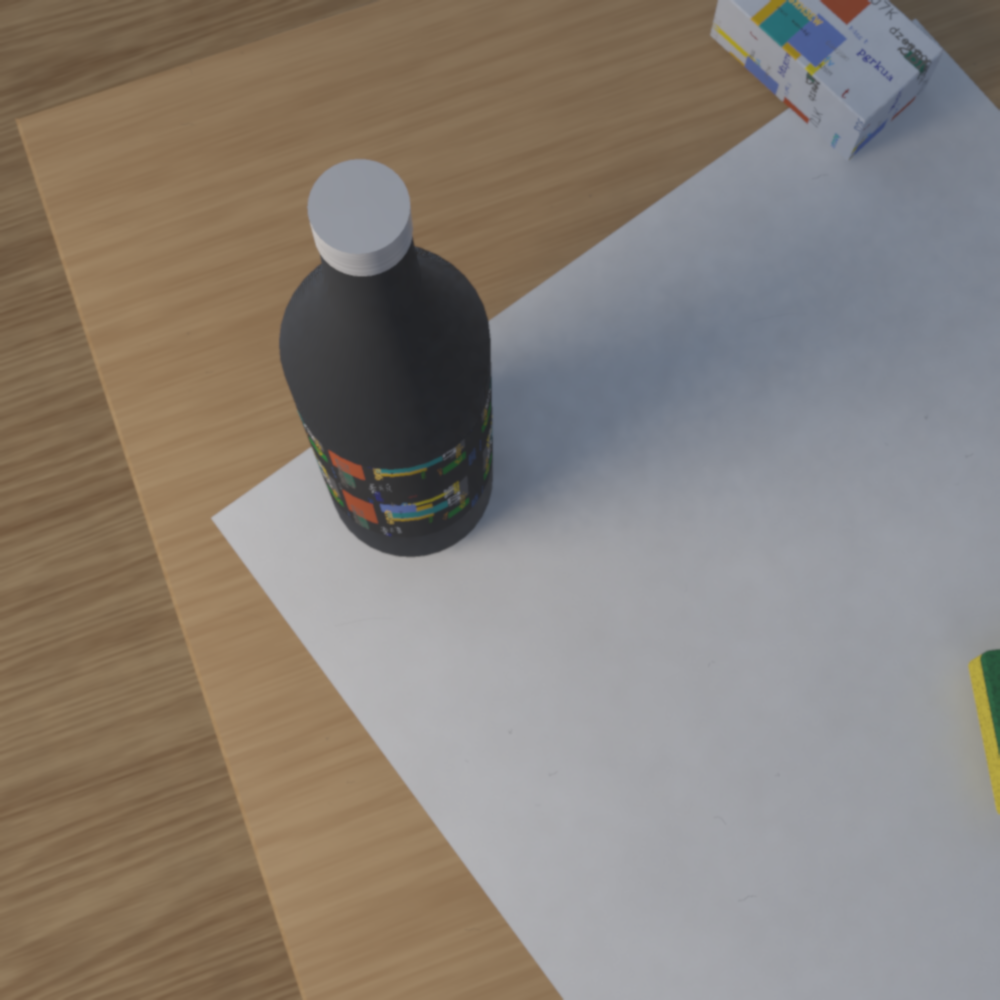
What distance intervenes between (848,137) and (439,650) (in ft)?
1.024

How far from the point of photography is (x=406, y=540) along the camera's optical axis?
74.7cm

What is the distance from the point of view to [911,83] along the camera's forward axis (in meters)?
0.802

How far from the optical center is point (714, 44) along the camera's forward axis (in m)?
0.847

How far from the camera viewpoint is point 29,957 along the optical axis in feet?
4.463

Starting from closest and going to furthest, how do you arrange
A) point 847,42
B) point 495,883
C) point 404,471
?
point 404,471 < point 495,883 < point 847,42

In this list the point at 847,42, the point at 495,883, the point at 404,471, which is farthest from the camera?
the point at 847,42

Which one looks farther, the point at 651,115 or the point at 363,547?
the point at 651,115

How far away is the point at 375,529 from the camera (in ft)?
2.414

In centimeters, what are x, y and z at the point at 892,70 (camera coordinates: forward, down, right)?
(79.7, -20.1, 18.4)

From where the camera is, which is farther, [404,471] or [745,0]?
[745,0]

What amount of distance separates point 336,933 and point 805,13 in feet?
1.558

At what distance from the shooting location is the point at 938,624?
772 millimetres

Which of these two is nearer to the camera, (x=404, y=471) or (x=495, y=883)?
(x=404, y=471)

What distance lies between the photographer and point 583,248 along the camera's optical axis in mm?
820

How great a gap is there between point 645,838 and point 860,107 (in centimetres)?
35.0

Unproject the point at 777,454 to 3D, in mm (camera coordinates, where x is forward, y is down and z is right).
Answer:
(793, -21, 129)

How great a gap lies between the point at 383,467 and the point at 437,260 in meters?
0.083

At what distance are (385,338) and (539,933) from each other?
1.002ft

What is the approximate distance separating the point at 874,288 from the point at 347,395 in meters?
0.332

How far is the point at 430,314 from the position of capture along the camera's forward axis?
0.566m

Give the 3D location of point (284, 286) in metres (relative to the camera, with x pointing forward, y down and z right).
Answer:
(0.815, -0.102, -0.103)

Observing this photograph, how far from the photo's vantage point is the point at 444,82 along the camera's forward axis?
0.842 metres
